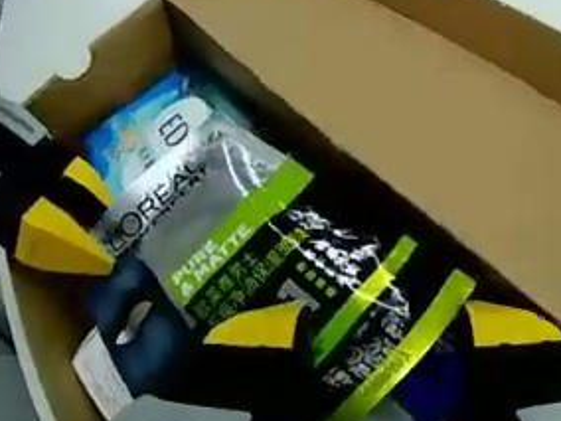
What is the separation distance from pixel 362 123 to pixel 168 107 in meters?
0.16

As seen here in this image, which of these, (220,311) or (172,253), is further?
(172,253)

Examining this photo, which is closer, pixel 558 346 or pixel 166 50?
pixel 558 346

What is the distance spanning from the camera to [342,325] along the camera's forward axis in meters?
0.13

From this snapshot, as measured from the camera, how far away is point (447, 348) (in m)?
0.13

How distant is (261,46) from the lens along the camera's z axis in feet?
0.63

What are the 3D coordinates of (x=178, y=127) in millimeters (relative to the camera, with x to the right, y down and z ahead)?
(-63, -47, 244)

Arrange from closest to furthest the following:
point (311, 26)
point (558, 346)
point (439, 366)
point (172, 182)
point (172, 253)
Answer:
point (558, 346) < point (439, 366) < point (172, 253) < point (172, 182) < point (311, 26)

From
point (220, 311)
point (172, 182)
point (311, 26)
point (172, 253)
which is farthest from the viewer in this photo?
point (311, 26)

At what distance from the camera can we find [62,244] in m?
0.17

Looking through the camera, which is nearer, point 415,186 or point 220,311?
point 415,186

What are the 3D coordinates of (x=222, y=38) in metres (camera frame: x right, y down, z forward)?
(-0.032, -0.083, 0.194)

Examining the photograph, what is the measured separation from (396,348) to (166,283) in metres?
0.09

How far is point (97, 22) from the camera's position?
17.75 inches

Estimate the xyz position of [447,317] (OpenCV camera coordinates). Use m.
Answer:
(0.047, 0.034, 0.115)

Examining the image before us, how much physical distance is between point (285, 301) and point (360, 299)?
0.03 m

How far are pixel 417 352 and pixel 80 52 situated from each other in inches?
18.55

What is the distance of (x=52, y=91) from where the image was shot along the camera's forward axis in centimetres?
24.0

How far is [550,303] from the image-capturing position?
0.315 ft

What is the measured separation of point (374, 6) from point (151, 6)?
159mm

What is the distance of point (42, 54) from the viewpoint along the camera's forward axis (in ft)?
1.54

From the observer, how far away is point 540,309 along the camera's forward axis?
0.314 ft

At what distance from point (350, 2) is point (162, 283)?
0.23 meters
